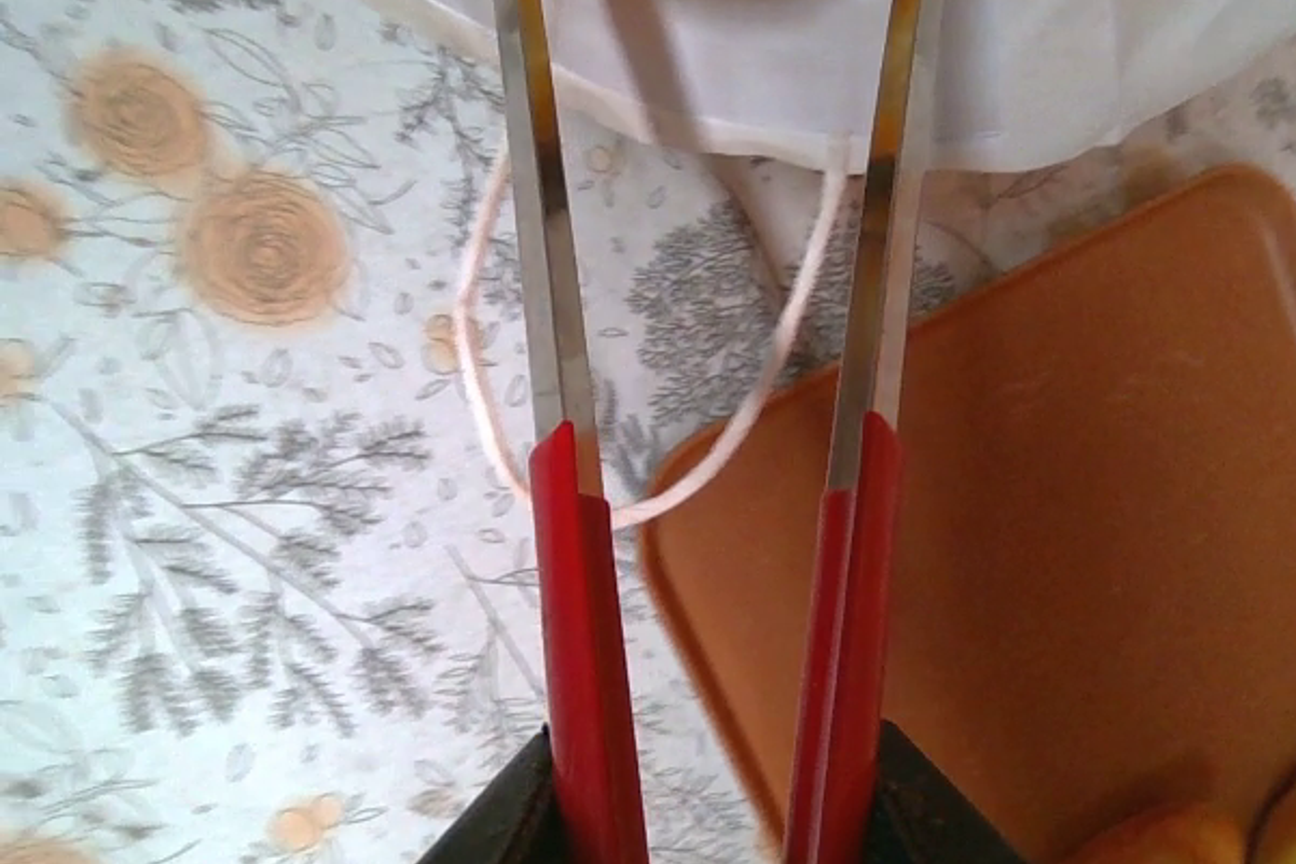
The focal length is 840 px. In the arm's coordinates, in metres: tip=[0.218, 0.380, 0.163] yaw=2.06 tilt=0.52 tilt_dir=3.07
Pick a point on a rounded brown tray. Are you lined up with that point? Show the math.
Rounded brown tray: pixel (1137, 584)
Going straight down, the gripper lands at: (710, 764)
Offset right in the picture ≈ 0.205 m
Offset up in the picture ≈ -0.013 m, ignoring height (the point only appears above the landing spot because of the viewpoint)
Picture right, in the arm's axes = (cos(yaw), sin(yaw)) = (cos(2.06), sin(2.06)) = (-0.470, 0.883)
Picture up, in the arm's axes = (-sin(yaw), cos(yaw)) = (-0.883, -0.470)
Move = offset right × picture right + offset up × picture up = 0.205 × (-0.470, 0.883) + (-0.013) × (-0.883, -0.470) = (-0.085, 0.187) m
Goal = tip + move = (0.218, 0.380) + (-0.085, 0.187) = (0.133, 0.567) m
Length of the move = √((-0.085)² + 0.187²) = 0.205 m
Lined up (within 0.02 m)? 0.205 ≥ 0.02, so no
